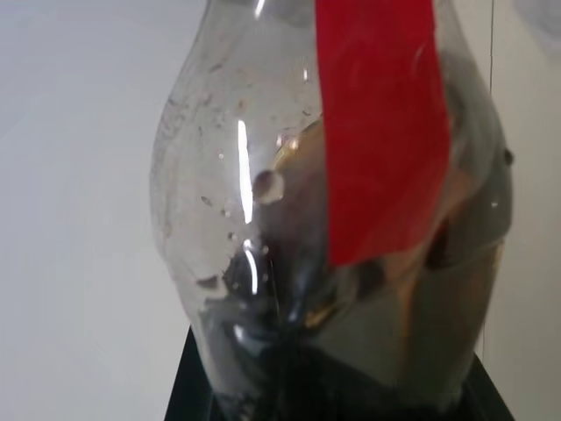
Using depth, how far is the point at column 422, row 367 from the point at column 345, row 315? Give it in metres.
Approximately 0.020 m.

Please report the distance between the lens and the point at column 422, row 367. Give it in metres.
0.071 m from the camera.

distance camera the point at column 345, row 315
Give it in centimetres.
I'd estimate 8.4 cm.

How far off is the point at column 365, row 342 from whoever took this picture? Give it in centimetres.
Maybe 7.3 cm.

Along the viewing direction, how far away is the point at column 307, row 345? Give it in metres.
It's roughly 0.069 m from the lens.

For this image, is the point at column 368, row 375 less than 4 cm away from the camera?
no

